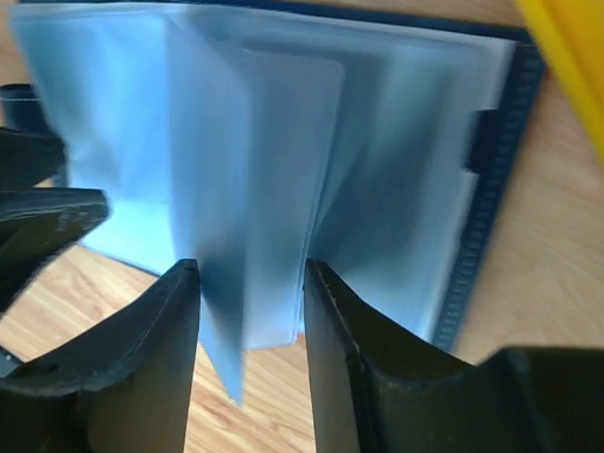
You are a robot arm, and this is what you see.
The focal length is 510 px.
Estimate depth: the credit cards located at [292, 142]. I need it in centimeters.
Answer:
Seen from the camera, the credit cards located at [292, 142] lie at a depth of 13.3 cm.
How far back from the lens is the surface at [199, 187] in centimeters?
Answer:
The scene depth at the surface at [199, 187] is 15.0 cm.
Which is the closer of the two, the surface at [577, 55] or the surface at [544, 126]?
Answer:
For the surface at [577, 55] versus the surface at [544, 126], closer to the camera is the surface at [577, 55].
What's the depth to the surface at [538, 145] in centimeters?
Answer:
Looking through the camera, the surface at [538, 145] is about 12.9 cm away.
